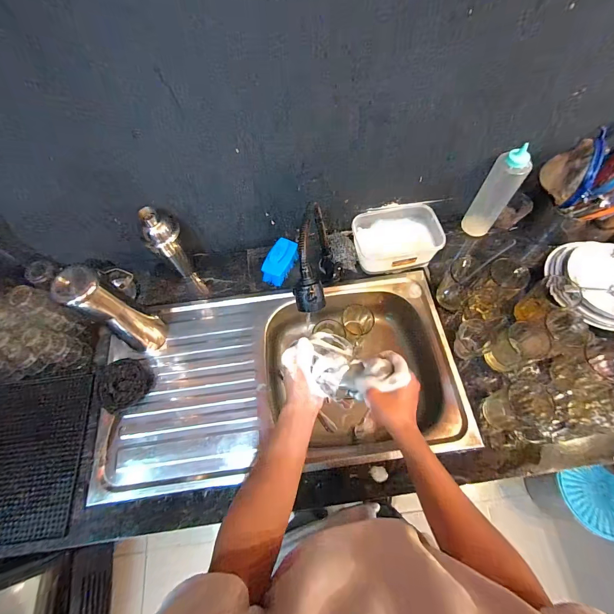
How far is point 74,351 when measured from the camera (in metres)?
0.676

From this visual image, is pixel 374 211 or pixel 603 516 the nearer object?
pixel 374 211

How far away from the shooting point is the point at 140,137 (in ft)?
1.974

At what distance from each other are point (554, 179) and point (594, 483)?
1.081 metres

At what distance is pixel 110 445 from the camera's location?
61.9 cm

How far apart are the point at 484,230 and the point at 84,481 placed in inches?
40.93

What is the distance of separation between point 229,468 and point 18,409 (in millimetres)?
465

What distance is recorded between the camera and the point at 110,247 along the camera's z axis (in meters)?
0.782

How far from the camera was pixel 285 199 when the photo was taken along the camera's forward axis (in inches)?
28.08

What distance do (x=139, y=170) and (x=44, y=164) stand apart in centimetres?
17.7

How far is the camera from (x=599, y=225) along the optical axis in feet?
2.701

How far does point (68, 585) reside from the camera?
3.270ft

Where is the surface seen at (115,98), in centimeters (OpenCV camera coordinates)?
(-32.7, -35.5, 54.5)

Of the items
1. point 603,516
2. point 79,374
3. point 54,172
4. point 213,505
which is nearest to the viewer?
point 213,505

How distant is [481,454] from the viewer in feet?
1.981

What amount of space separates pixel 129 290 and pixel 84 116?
35.1 centimetres

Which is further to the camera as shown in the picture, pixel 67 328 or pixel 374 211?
pixel 374 211

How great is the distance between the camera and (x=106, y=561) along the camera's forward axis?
1.120 m

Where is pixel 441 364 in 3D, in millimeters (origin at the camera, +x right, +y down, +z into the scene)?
(286, 122, 679)

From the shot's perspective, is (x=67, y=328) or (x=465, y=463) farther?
(x=67, y=328)

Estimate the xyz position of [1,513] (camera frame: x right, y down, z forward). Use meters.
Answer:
(-0.586, 0.396, 0.613)

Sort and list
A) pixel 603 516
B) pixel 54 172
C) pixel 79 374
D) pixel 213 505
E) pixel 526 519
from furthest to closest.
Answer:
1. pixel 526 519
2. pixel 603 516
3. pixel 79 374
4. pixel 54 172
5. pixel 213 505

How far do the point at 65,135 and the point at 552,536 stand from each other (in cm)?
209.7
